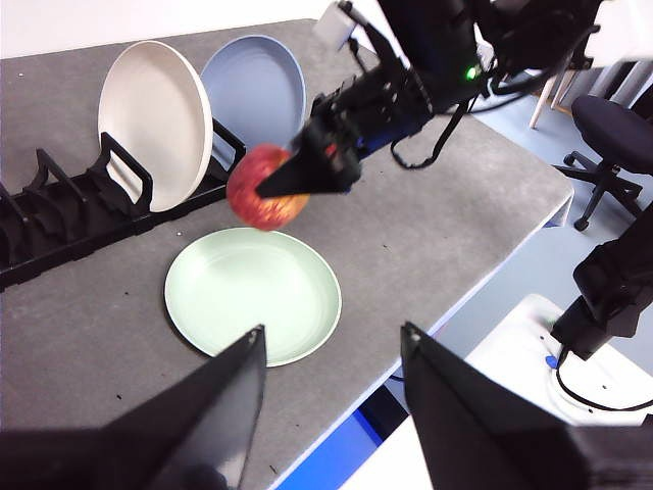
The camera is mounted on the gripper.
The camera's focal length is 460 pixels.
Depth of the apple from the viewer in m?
around 0.437 meters

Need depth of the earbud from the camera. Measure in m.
I'd need a view that shows the earbud, and this one doesn't.

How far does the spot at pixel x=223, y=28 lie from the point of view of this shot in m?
around 1.045 meters

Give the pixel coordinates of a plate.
x=253, y=292

